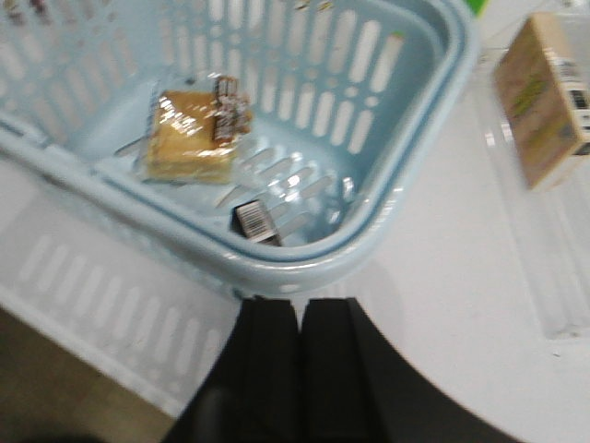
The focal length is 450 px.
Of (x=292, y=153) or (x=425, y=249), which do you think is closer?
(x=425, y=249)

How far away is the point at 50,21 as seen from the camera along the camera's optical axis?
1.154 feet

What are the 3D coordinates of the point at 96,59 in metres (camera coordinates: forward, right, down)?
(0.408, -0.174, -0.134)

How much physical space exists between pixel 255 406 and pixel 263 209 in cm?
28.5

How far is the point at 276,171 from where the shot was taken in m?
0.442

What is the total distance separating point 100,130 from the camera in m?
0.447

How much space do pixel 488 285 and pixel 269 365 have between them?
37.1cm

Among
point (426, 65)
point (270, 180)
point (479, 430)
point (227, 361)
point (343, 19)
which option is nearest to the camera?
point (479, 430)

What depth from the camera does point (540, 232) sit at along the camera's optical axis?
0.438 meters

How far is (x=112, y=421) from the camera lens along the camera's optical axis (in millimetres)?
1037

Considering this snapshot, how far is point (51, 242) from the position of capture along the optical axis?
399 millimetres

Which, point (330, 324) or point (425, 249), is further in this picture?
point (425, 249)

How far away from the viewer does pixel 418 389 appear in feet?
0.245

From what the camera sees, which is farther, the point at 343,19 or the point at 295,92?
the point at 295,92

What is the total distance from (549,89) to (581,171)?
111 mm

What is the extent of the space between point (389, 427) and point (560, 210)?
1.510 feet

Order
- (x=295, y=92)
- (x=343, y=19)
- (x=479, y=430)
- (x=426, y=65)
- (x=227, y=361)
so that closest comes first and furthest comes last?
(x=479, y=430), (x=227, y=361), (x=426, y=65), (x=343, y=19), (x=295, y=92)

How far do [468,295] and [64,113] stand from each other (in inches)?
15.37

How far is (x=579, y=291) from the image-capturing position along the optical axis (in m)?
0.411

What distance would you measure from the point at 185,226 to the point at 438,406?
15.7 cm

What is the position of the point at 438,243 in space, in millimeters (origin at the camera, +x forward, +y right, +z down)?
(425, 137, 30)

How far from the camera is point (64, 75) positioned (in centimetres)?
38.6

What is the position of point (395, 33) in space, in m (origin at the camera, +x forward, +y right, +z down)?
(0.318, 0.072, -0.123)
